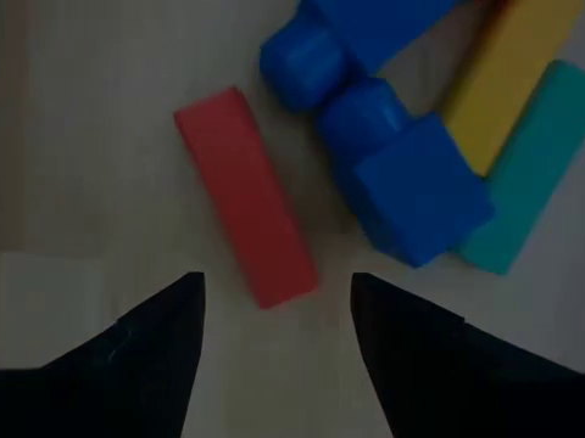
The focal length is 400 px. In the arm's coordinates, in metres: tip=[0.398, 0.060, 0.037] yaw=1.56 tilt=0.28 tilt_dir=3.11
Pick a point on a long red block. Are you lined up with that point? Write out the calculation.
Long red block: pixel (217, 125)
Spot straight below the gripper: (273, 268)
Error right in the picture ~ -0.020 m
Error up in the picture ~ 0.048 m
Picture right, in the arm's axes = (cos(yaw), sin(yaw)) = (cos(1.56), sin(1.56)) = (0.011, 1.000)
Picture up, in the arm's axes = (-sin(yaw), cos(yaw)) = (-1.000, 0.011)
Move = error right * picture right + error up * picture up = -0.020 * (0.011, 1.000) + 0.048 * (-1.000, 0.011) = (-0.048, -0.019) m
Goal = tip + move = (0.398, 0.060) + (-0.048, -0.019) = (0.350, 0.041) m
Distance to move = sqrt((-0.048)**2 + (-0.019)**2) = 0.052 m
Lined up (within 0.02 m)? 0.052 >= 0.02, so no
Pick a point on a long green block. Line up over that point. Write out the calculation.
Long green block: pixel (572, 95)
Spot straight below the gripper: (273, 268)
Error right in the picture ~ 0.102 m
Error up in the picture ~ 0.059 m
Picture right, in the arm's axes = (cos(yaw), sin(yaw)) = (cos(1.56), sin(1.56)) = (0.011, 1.000)
Picture up, in the arm's axes = (-sin(yaw), cos(yaw)) = (-1.000, 0.011)
Move = error right * picture right + error up * picture up = 0.102 * (0.011, 1.000) + 0.059 * (-1.000, 0.011) = (-0.058, 0.103) m
Goal = tip + move = (0.398, 0.060) + (-0.058, 0.103) = (0.340, 0.163) m
Distance to move = sqrt((-0.058)**2 + 0.103**2) = 0.118 m
Already lined up (within 0.02 m)? 0.118 >= 0.02, so no
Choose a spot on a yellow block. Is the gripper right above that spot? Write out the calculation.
Yellow block: pixel (521, 44)
Spot straight below the gripper: (273, 268)
Error right in the picture ~ 0.082 m
Error up in the picture ~ 0.075 m
Picture right, in the arm's axes = (cos(yaw), sin(yaw)) = (cos(1.56), sin(1.56)) = (0.011, 1.000)
Picture up, in the arm's axes = (-sin(yaw), cos(yaw)) = (-1.000, 0.011)
Move = error right * picture right + error up * picture up = 0.082 * (0.011, 1.000) + 0.075 * (-1.000, 0.011) = (-0.074, 0.083) m
Goal = tip + move = (0.398, 0.060) + (-0.074, 0.083) = (0.324, 0.143) m
Distance to move = sqrt((-0.074)**2 + 0.083**2) = 0.111 m
Lined up (within 0.02 m)? 0.111 >= 0.02, so no
